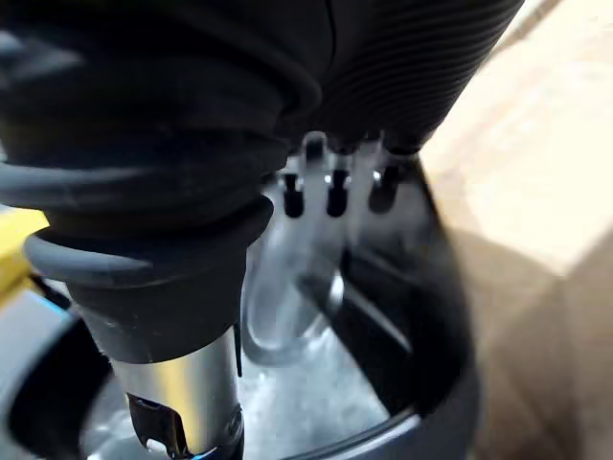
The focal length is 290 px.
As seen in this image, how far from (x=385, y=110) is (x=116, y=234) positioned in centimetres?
6.7

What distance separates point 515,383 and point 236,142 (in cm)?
12.0

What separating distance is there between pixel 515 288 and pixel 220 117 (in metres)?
0.121

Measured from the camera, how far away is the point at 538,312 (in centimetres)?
10.4

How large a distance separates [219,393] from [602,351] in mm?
120

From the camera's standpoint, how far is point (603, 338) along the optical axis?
3.59 inches

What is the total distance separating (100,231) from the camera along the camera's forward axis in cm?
5.2

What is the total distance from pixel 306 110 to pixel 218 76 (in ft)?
0.072

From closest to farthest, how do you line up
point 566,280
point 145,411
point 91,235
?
point 91,235, point 145,411, point 566,280

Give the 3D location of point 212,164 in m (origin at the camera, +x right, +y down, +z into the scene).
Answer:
(-0.015, -0.013, 0.050)

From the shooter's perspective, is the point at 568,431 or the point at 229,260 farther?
the point at 568,431

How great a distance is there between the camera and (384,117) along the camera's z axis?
77mm

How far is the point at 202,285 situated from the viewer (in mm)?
61

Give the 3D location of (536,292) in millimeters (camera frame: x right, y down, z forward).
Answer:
(88, 19, 107)

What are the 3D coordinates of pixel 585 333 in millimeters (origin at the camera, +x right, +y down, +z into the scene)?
(96, 31, 95)

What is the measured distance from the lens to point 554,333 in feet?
0.327

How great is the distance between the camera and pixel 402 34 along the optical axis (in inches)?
2.06

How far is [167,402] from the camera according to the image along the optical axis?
0.073m

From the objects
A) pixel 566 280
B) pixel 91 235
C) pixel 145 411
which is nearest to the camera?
pixel 91 235

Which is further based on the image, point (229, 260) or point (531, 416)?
point (531, 416)

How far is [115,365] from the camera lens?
7.0cm

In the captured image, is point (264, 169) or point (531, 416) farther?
point (531, 416)

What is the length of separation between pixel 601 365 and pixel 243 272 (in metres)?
0.115
